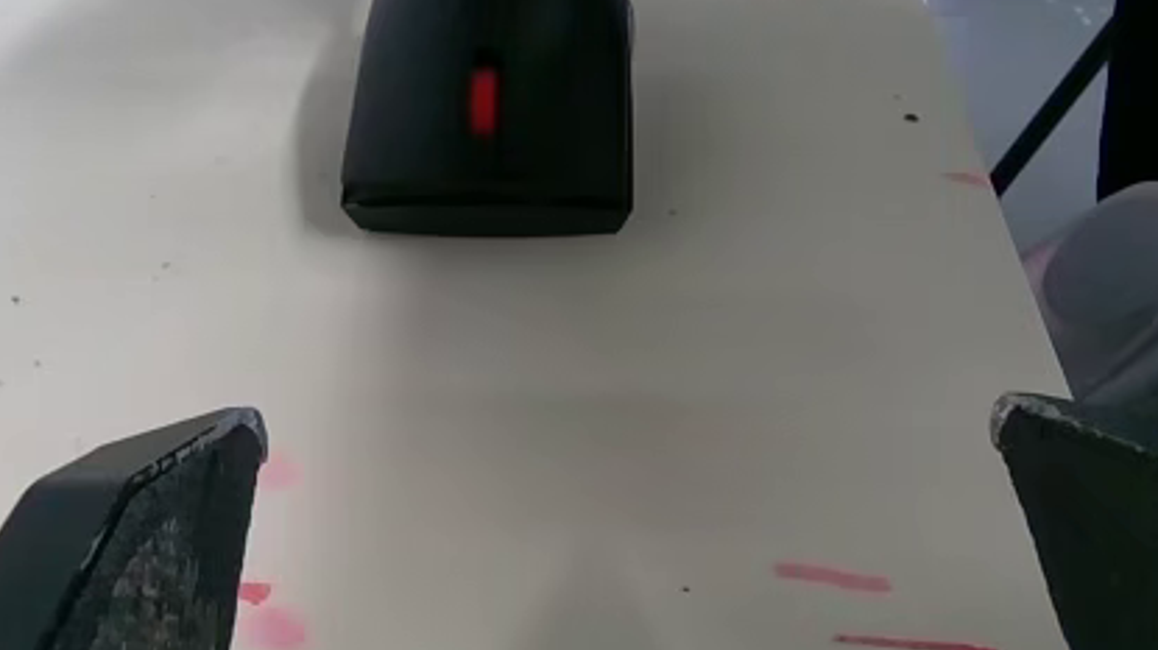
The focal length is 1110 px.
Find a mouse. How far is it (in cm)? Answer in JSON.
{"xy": [492, 90], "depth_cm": 22.1}
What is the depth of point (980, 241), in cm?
22.9
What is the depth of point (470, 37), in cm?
22.6
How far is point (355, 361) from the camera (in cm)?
20.9
